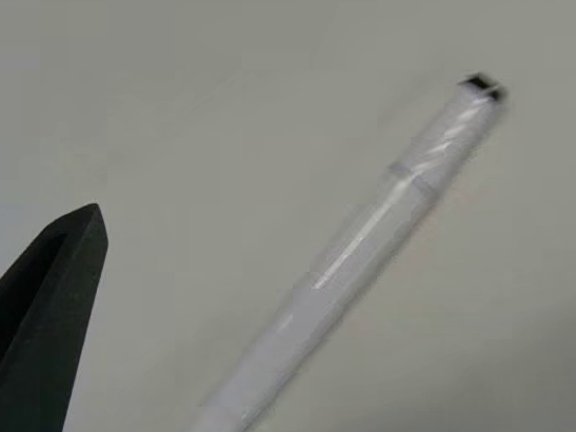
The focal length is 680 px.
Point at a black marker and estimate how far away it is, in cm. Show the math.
Position in the image: (336, 273)
Opposite edges: (310, 266), (355, 303)
Size in the image = sqrt((355 - 310)**2 + (303 - 266)**2) = 58 px
Physical size ~ 1.8 cm
Distance = focal length * physical size / size in the image = 680 * 1.8 / 58 = 21.1 cm
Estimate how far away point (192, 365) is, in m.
0.223
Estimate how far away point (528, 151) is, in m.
0.210
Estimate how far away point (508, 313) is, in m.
0.207
